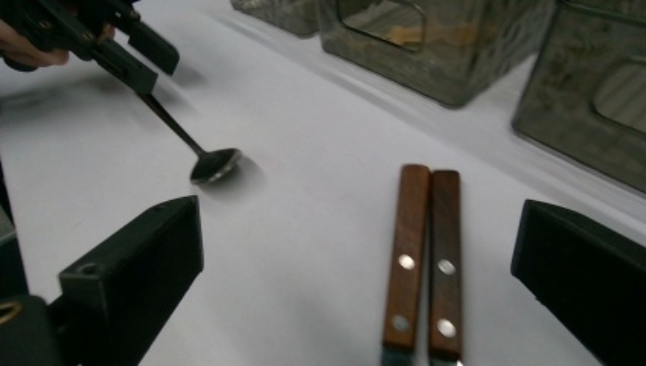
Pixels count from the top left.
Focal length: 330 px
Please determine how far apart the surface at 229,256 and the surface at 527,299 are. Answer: About 0.142 m.
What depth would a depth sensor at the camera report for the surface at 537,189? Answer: About 0.176 m from the camera.
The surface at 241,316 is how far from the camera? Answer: Looks like 0.153 m.
